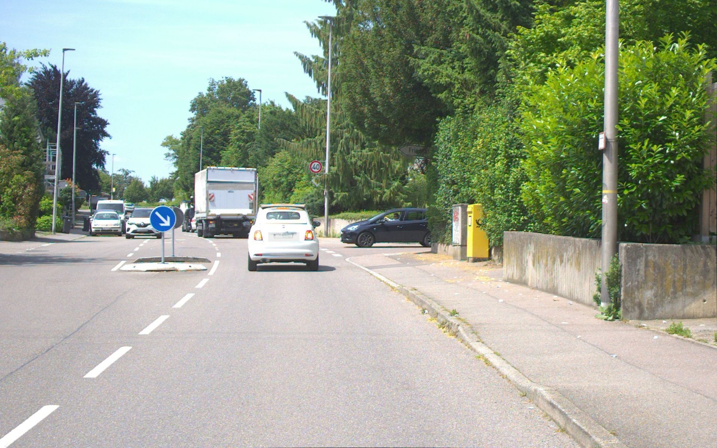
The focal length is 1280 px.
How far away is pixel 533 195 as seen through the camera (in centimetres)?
2224

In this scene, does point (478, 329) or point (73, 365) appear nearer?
point (73, 365)

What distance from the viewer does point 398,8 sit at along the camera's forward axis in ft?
108

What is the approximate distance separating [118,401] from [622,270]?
285 inches

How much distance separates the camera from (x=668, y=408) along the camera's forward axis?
8.61 meters

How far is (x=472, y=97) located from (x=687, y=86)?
46.6 feet

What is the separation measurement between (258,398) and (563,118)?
27.1ft

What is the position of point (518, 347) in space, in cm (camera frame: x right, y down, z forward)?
(163, 128, 1286)

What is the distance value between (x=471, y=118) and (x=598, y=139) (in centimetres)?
1351

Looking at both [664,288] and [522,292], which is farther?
[522,292]

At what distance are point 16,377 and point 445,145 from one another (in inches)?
892

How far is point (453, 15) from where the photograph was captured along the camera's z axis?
30735 millimetres

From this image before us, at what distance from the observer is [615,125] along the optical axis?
50.2ft

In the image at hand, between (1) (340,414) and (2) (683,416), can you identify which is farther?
(1) (340,414)

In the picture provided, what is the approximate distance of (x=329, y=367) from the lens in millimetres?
11763

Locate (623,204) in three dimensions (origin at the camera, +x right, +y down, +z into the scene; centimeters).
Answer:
(314, -18, 1502)

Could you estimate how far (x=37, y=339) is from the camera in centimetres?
1420

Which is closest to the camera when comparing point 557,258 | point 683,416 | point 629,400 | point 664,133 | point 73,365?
point 683,416

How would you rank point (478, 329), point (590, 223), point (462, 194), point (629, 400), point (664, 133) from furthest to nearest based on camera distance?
point (462, 194)
point (590, 223)
point (664, 133)
point (478, 329)
point (629, 400)

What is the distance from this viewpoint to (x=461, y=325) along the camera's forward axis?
14.8 m

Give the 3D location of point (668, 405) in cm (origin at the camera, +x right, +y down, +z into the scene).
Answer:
(214, 127, 877)

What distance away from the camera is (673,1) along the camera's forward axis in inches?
741

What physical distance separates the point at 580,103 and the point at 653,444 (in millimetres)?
9090
